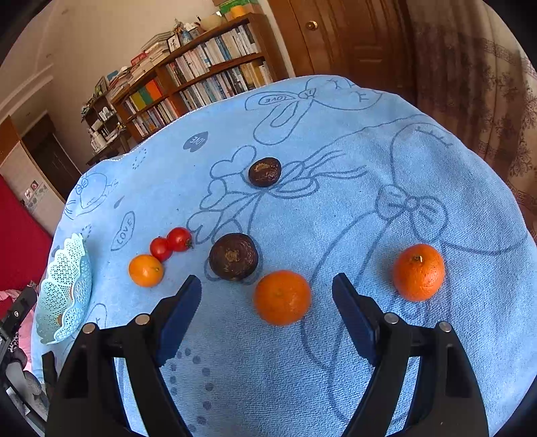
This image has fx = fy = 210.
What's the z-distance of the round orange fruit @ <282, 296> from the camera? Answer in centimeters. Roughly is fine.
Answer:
12 centimeters
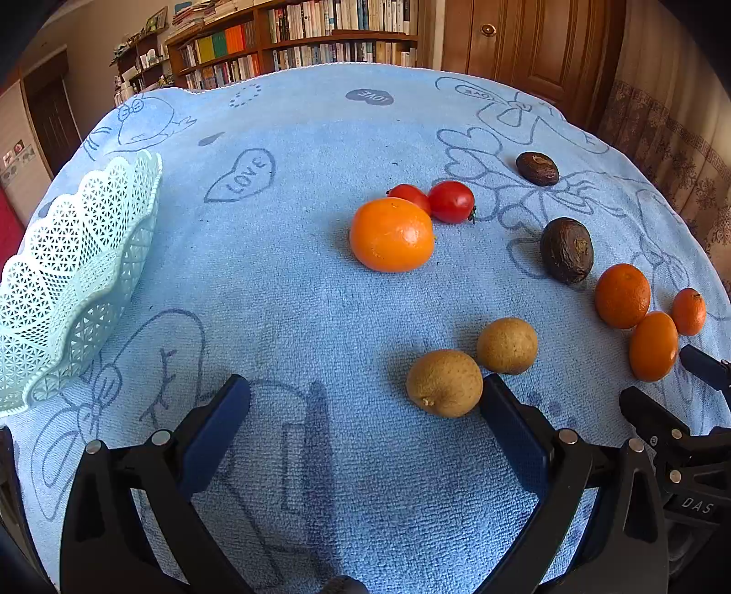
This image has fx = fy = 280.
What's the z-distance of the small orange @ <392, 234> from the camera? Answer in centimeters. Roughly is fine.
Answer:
12 centimeters
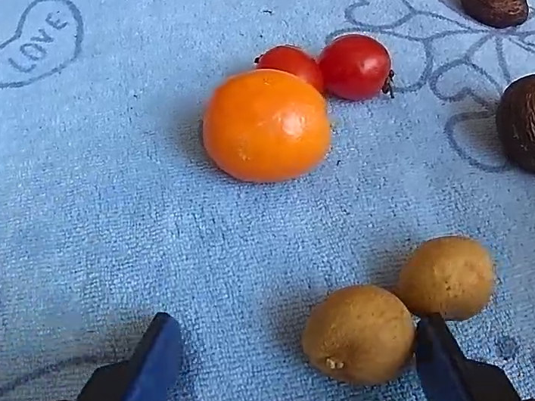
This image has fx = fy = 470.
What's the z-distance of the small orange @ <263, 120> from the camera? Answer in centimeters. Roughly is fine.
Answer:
14 centimeters
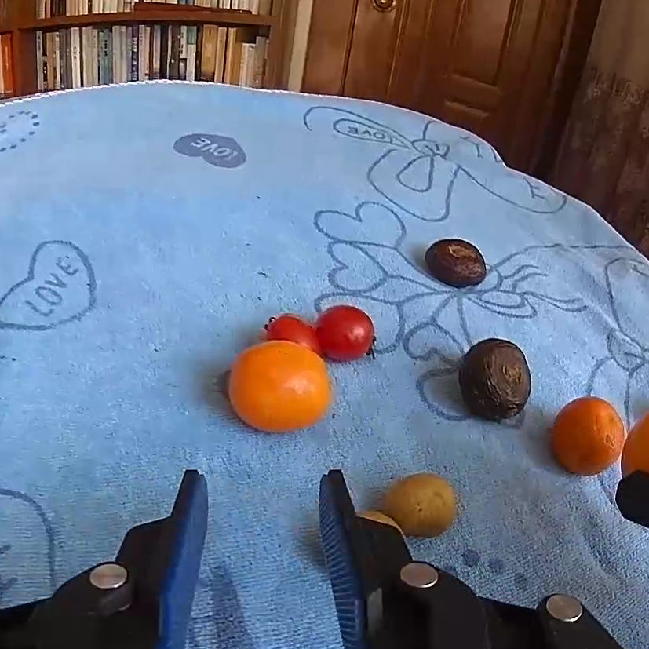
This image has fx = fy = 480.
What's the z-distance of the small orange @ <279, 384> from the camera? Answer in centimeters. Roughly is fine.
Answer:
18 centimeters
